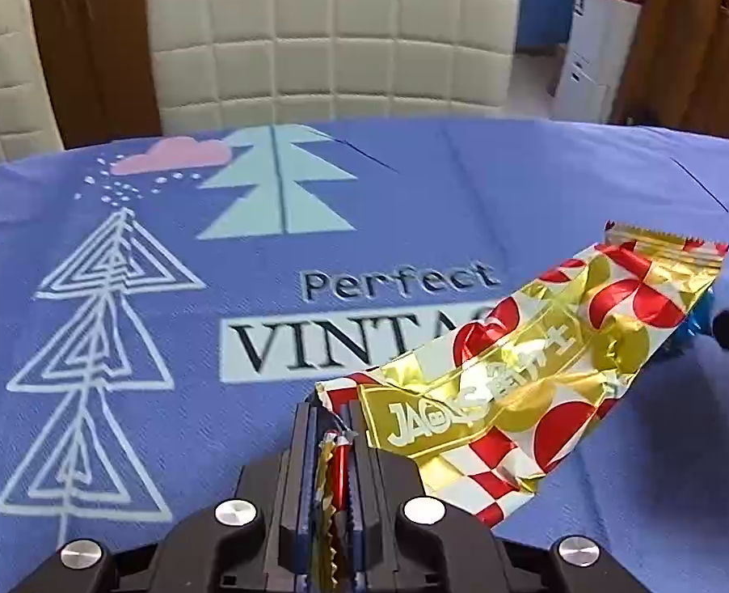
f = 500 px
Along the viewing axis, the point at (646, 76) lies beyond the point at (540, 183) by 48.6 inches.
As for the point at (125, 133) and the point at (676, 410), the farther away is the point at (125, 133).
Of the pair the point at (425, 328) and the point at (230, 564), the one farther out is the point at (425, 328).
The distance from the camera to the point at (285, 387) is 8.1 inches.
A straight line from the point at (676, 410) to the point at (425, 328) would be 5.2 inches long.
